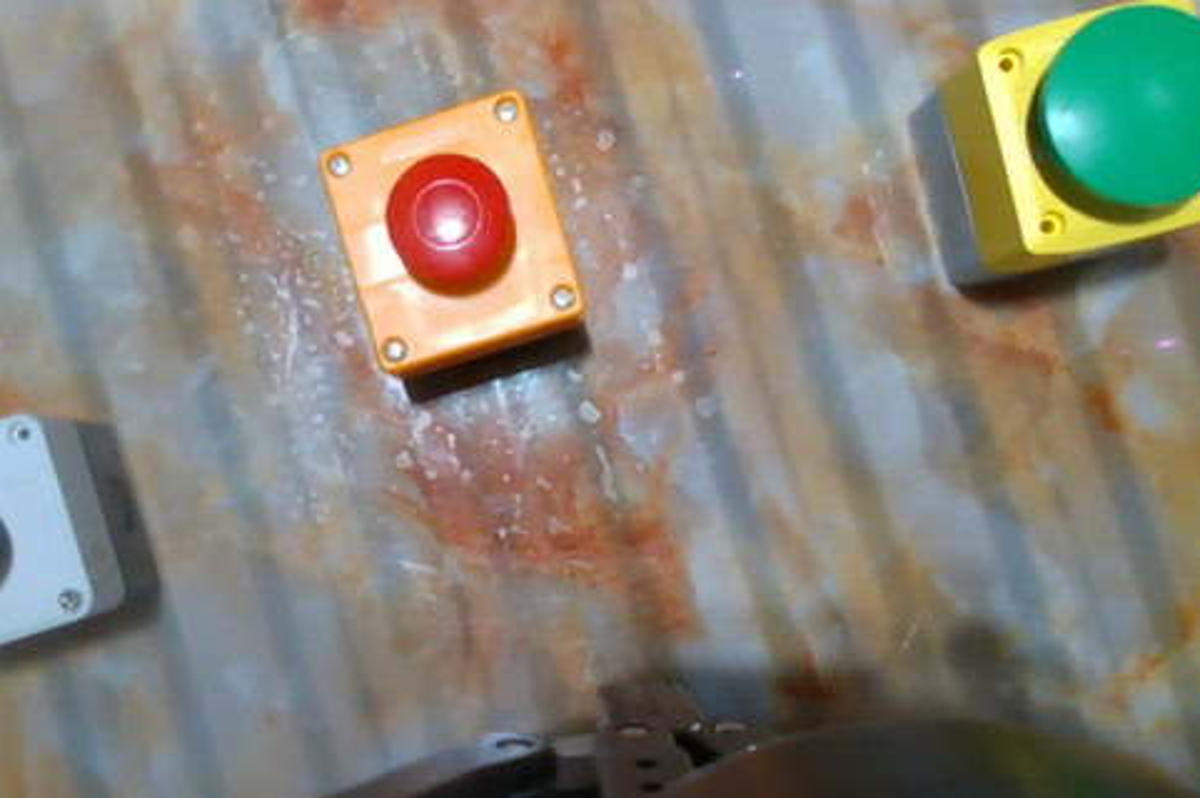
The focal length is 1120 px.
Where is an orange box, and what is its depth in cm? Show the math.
Pixel: (440, 330)
Edge pixels: (419, 120), (488, 352)
Apparent size = sqrt((488 - 419)**2 + (352 - 120)**2) = 242 px
True size ~ 8.0 cm
Depth = focal length * true size / apparent size = 1120 * 8.0 / 242 = 37.0 cm
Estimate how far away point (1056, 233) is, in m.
0.362
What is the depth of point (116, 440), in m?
0.447
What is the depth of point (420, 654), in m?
0.438
